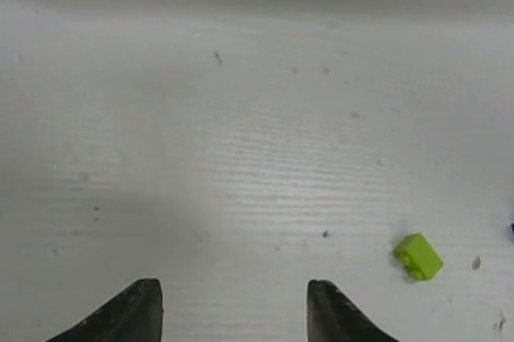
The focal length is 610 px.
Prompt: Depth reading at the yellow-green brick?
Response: 22.9 cm

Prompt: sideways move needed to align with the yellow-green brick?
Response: 6.2 cm to the right

